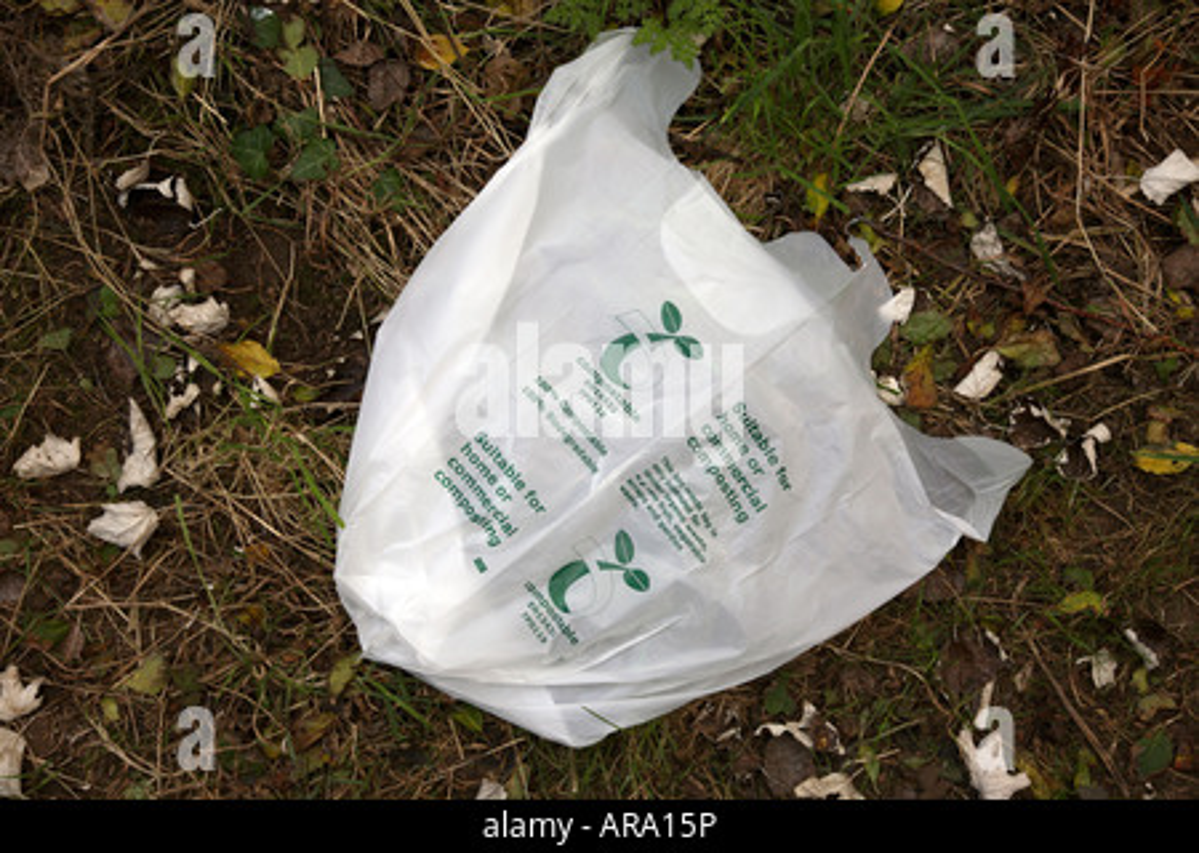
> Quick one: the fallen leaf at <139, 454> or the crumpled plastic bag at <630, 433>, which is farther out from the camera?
That would be the fallen leaf.
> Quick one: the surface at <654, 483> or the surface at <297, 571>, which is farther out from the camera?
That would be the surface at <297, 571>.
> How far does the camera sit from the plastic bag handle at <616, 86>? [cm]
I'd estimate 71.3 cm.
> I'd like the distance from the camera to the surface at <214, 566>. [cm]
Around 80.0 cm.
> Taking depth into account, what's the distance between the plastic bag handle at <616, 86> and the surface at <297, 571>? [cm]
roughly 37.9 cm
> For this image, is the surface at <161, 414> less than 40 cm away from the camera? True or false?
false
